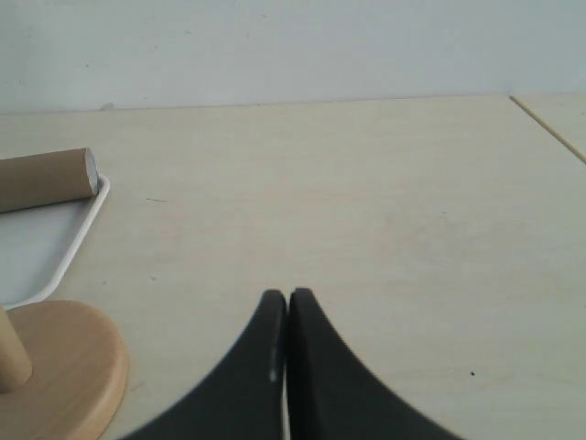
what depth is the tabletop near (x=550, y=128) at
0.579 m
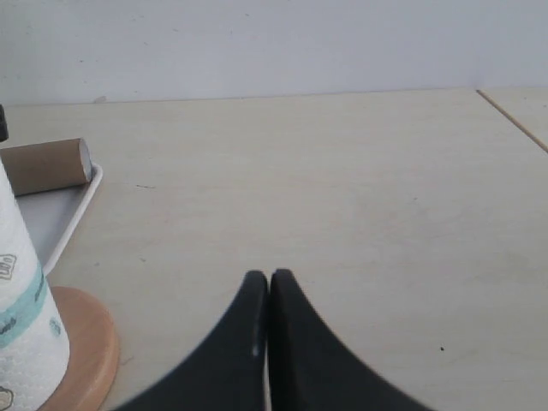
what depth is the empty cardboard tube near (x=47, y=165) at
0.436 m
